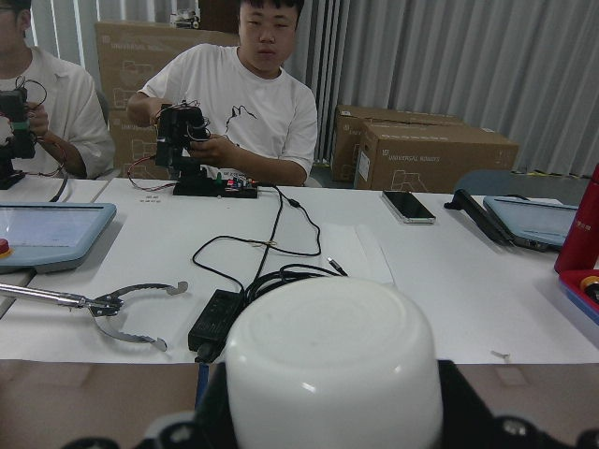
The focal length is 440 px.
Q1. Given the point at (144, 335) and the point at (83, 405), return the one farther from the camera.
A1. The point at (144, 335)

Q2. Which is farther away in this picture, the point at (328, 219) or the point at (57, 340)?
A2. The point at (328, 219)

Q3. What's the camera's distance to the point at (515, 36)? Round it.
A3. Roughly 3.17 meters

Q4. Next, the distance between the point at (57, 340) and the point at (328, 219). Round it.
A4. Roughly 0.57 meters

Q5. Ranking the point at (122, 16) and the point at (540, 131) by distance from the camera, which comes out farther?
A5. The point at (540, 131)

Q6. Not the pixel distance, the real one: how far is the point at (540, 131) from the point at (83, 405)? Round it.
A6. Roughly 3.89 meters

